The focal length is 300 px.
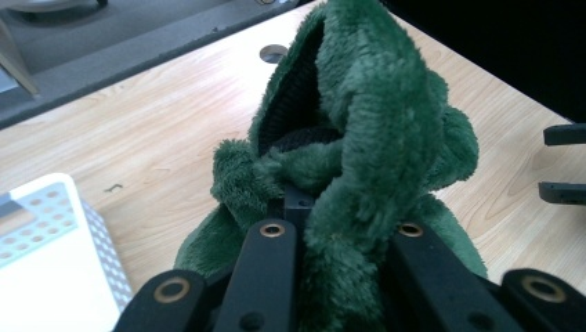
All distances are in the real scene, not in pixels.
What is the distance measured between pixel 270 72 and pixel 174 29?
4.108 feet

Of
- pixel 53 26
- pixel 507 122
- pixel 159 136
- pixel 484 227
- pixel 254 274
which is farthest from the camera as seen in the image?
pixel 53 26

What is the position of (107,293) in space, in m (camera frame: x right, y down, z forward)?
(-0.139, 0.096, 0.223)

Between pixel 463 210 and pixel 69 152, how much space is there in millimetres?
481

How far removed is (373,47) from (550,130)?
0.39 metres

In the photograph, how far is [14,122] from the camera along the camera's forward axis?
112.6 cm

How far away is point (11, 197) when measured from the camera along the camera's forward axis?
25.7 centimetres

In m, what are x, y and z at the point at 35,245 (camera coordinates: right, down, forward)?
(-0.259, 0.079, 0.298)

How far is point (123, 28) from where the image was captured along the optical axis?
145.4 centimetres

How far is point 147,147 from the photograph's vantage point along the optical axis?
379 millimetres

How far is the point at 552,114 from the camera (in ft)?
1.41

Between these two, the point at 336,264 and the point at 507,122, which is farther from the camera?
the point at 507,122

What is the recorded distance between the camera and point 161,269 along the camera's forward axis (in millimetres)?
299

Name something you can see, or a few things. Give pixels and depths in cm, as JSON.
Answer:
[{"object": "green plush", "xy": [373, 139], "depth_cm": 6.9}]

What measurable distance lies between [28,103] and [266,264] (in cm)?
154.4

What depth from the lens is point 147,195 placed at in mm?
342

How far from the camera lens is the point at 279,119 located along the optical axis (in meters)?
0.11
